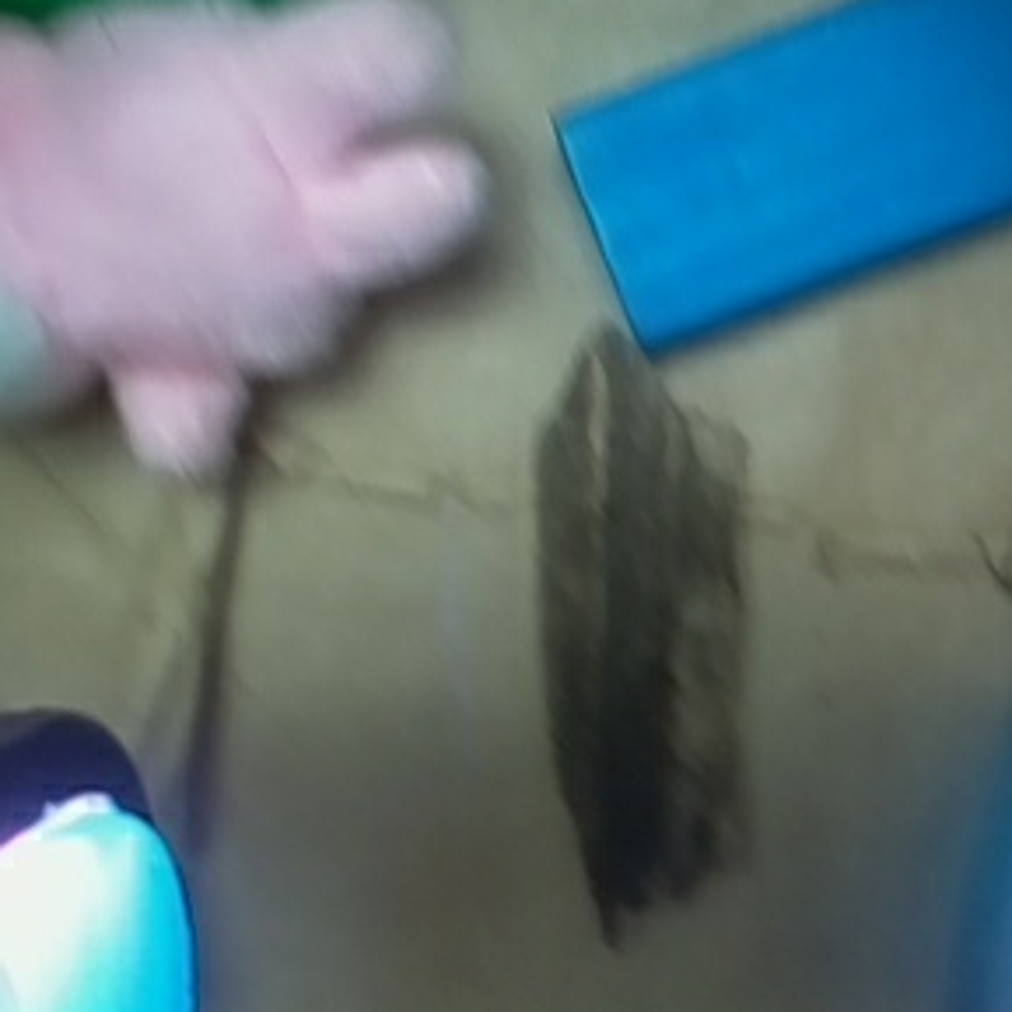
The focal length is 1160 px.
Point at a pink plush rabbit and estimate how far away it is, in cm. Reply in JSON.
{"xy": [148, 197], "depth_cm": 11.5}
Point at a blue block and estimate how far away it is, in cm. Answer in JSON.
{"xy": [856, 138], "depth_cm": 13.2}
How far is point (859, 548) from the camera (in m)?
0.147
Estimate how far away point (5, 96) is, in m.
0.116
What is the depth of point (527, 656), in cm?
14.7
